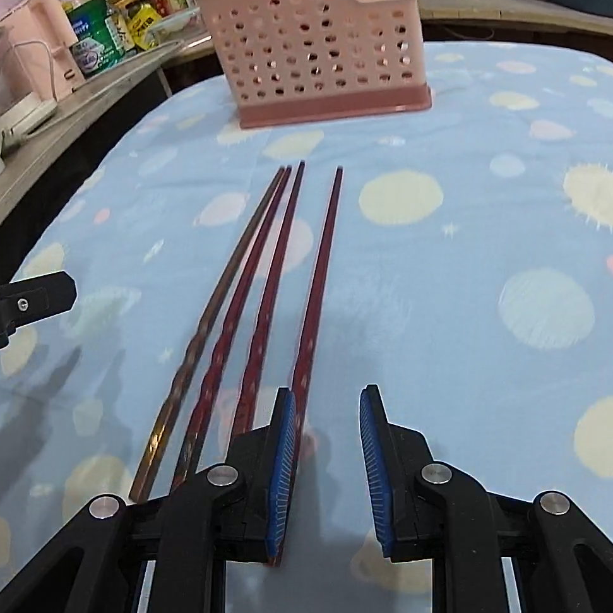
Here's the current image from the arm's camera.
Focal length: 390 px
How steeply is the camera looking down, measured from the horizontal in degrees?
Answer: 50
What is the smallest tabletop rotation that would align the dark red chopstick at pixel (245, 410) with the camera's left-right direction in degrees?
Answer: 82
